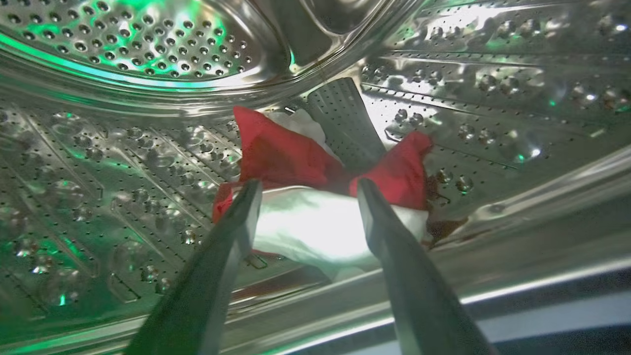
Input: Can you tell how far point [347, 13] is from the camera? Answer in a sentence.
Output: Point [347, 13] sits 299 mm from the camera.
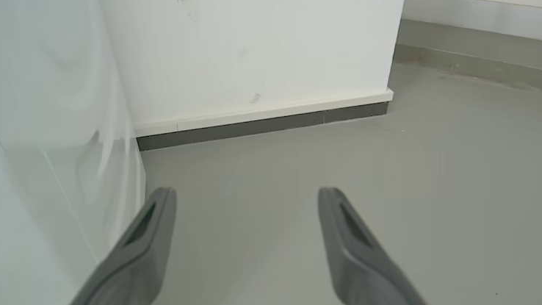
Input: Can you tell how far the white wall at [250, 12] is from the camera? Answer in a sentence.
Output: The white wall at [250, 12] sits 828 mm from the camera.
